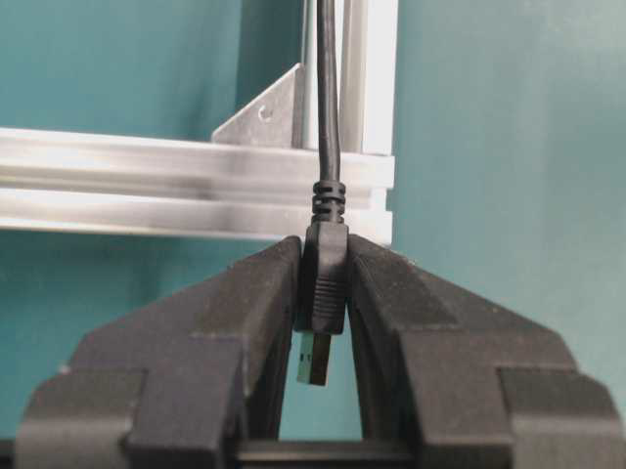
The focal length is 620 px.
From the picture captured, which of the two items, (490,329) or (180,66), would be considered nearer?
(490,329)

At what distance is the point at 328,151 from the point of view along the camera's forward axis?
0.161 meters

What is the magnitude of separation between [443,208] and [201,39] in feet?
0.357

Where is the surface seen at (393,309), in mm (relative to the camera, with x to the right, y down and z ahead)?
(14, 12, 92)

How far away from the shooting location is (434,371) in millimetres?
73

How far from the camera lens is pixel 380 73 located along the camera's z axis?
0.676ft

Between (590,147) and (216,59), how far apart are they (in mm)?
149

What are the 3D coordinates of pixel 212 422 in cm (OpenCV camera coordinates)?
(-0.9, 2.0, 6.6)

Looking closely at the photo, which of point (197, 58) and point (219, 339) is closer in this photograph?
point (219, 339)

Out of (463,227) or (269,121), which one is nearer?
(269,121)

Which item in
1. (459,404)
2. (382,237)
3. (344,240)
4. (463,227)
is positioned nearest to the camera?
(459,404)

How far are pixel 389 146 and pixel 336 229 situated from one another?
0.062m

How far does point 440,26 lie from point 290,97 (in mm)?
75

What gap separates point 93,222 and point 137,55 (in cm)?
6.7

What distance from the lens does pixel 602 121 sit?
24.7cm

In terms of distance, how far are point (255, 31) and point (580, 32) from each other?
0.427 feet

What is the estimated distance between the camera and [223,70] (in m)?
0.225

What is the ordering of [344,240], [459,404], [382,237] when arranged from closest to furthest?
1. [459,404]
2. [344,240]
3. [382,237]

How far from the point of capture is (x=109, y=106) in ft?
0.715

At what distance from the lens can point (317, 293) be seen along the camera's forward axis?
0.490 feet

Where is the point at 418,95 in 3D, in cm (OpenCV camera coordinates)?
(4.4, -5.2, 23.7)

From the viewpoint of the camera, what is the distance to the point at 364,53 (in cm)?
20.6

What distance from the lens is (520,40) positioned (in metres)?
0.244
